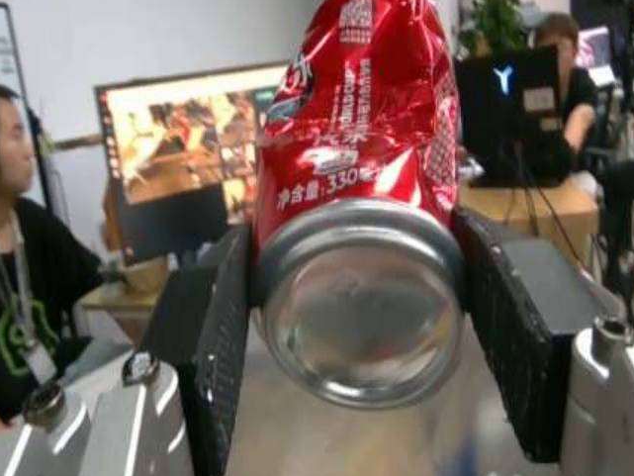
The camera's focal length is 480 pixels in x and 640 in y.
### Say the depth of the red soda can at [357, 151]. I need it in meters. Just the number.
0.116

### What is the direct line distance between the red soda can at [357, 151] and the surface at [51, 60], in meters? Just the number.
2.992

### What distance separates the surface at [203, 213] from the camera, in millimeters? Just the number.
1332

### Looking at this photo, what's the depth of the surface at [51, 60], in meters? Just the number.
2.617

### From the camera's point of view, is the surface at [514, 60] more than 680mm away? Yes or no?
yes

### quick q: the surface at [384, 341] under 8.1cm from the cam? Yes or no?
no

